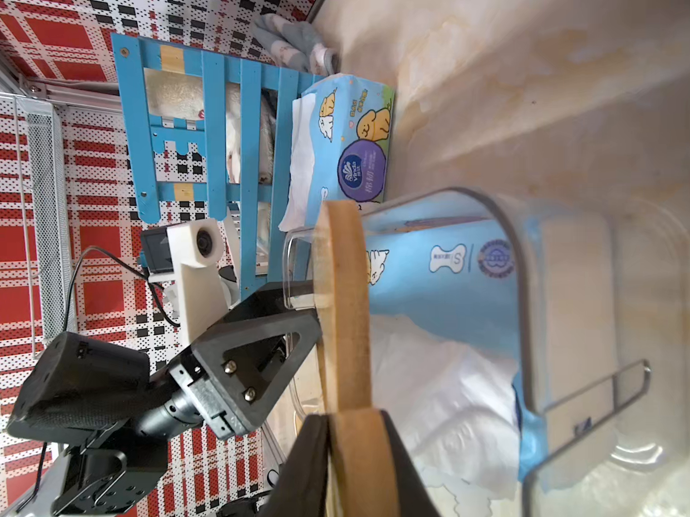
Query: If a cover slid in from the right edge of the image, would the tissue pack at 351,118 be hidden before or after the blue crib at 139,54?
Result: Before
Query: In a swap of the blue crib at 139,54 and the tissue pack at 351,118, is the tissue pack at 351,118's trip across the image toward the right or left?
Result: Left
